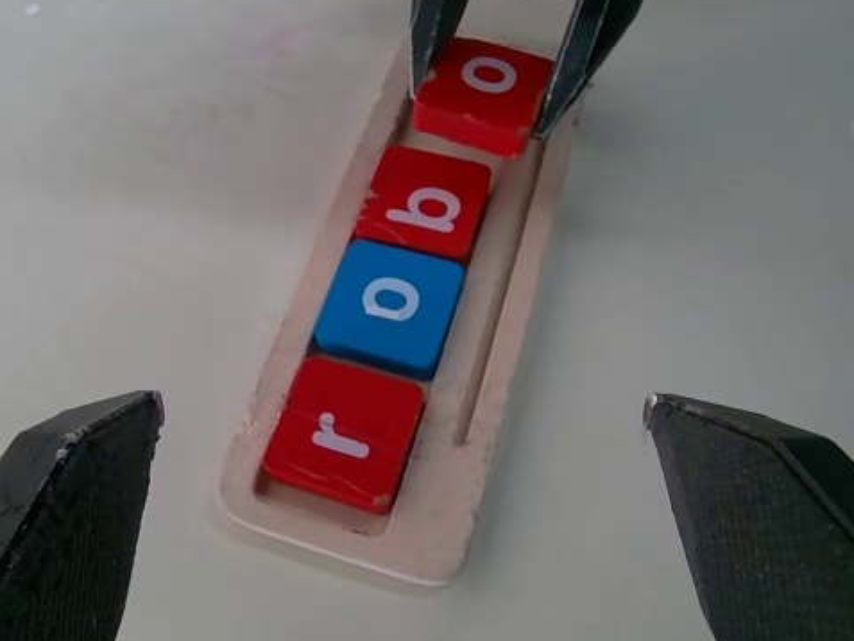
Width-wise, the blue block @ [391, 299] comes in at 3.1 centimetres.
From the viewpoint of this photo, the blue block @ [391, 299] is 17.8 centimetres away.
